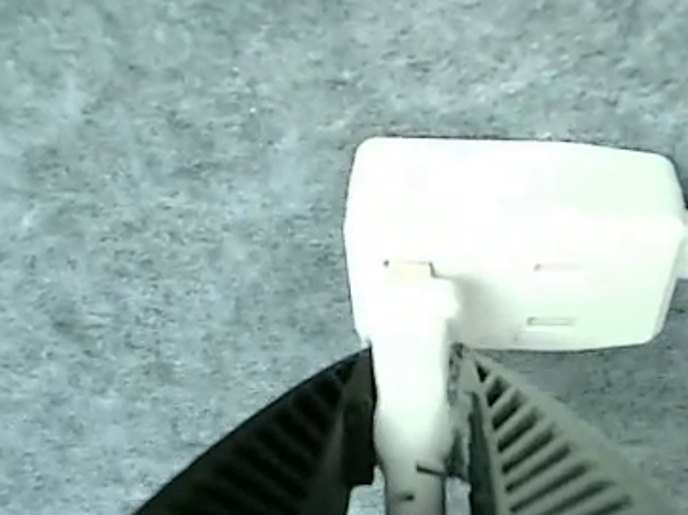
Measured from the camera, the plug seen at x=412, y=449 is 119 millimeters away.
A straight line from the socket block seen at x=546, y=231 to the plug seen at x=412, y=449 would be 36 millimeters long.
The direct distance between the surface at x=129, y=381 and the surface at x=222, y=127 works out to 75 millimeters.
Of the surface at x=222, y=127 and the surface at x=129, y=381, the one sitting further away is the surface at x=129, y=381.
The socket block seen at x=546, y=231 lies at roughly 118 millimeters from the camera.
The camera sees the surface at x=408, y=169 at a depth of 124 millimeters.
